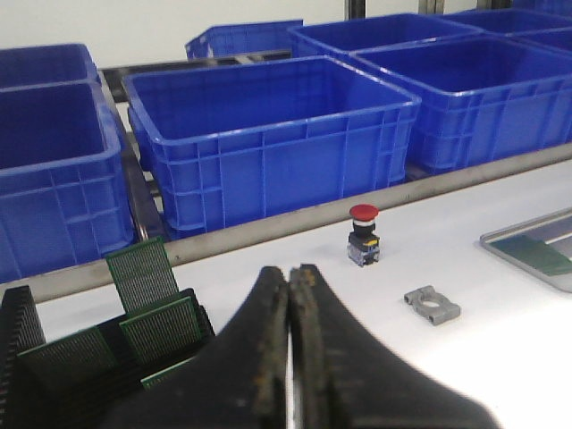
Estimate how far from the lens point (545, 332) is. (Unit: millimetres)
That's 463 mm.
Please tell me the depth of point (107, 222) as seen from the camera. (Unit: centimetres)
57.2 cm or so.
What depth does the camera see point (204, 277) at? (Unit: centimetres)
Estimated at 59.8 cm.
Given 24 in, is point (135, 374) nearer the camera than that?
Yes
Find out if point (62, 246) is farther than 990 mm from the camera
No
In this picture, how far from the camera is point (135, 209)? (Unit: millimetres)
Its depth is about 692 mm.
